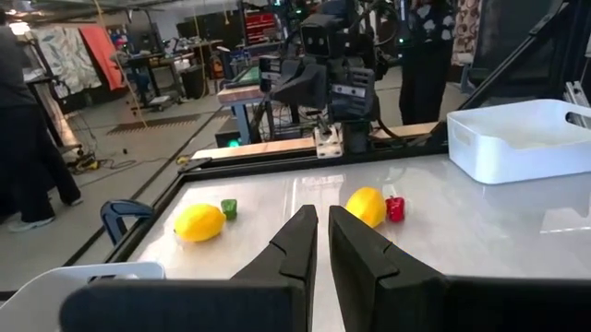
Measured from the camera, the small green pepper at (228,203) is 47.4 centimetres away.
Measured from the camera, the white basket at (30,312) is 27.6 centimetres away.
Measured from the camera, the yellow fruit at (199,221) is 41.5 centimetres away.
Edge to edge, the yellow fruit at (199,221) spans 6.7 centimetres.
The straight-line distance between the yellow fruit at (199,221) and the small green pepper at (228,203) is 6.8 centimetres.
